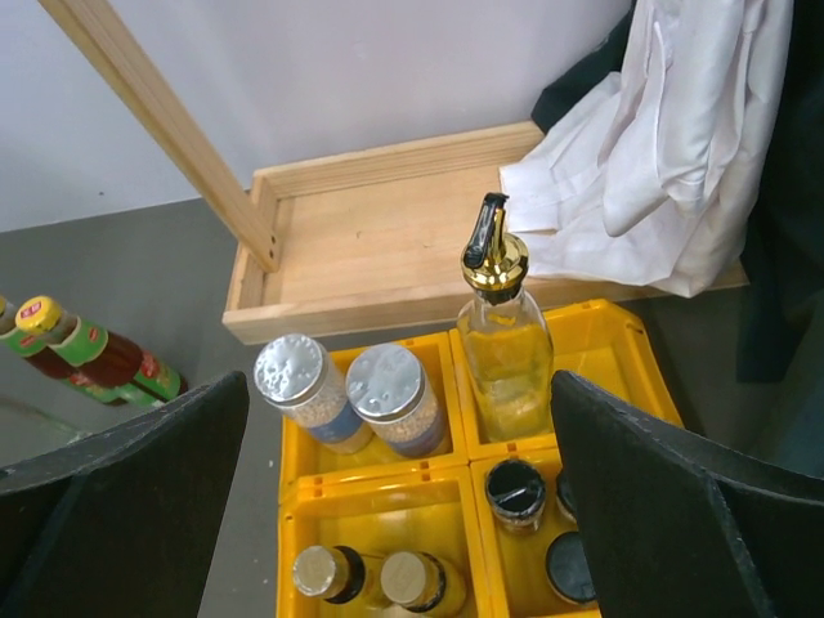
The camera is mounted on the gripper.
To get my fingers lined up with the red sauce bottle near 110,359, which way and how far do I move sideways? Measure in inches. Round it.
11 in to the left
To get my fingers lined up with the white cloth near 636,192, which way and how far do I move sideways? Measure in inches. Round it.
5 in to the right
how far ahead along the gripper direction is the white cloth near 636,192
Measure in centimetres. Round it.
roughly 17 cm
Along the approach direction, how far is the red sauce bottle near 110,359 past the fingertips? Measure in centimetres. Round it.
roughly 19 cm
